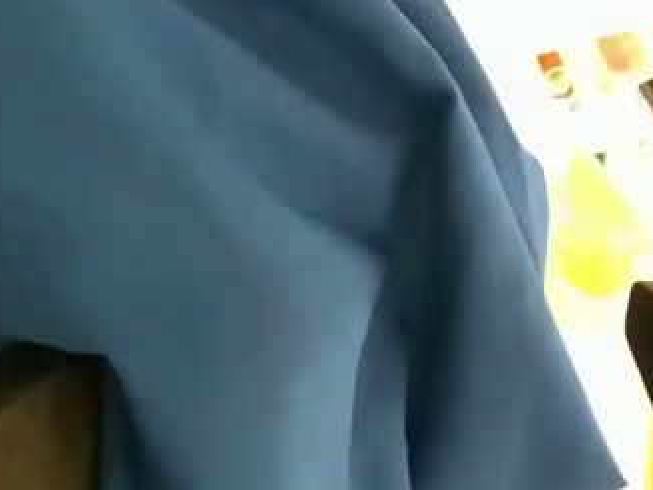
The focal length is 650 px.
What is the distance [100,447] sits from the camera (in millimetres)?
90

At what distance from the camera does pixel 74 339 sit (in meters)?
0.09

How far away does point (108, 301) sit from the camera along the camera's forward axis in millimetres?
87

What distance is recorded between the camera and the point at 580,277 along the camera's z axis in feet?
1.37

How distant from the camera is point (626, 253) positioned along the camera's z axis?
0.46 meters

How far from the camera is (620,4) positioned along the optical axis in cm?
28.9

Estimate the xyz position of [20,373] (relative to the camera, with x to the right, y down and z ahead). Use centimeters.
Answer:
(-3.5, 1.5, 7.7)

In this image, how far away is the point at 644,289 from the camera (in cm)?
10.4

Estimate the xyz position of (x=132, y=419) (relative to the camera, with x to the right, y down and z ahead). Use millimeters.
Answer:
(-26, 23, 88)

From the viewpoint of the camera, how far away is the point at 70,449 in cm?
8.2

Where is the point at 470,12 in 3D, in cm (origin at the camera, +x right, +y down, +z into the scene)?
(7.4, -11.8, 32.4)

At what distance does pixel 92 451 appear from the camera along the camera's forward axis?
8.8 centimetres
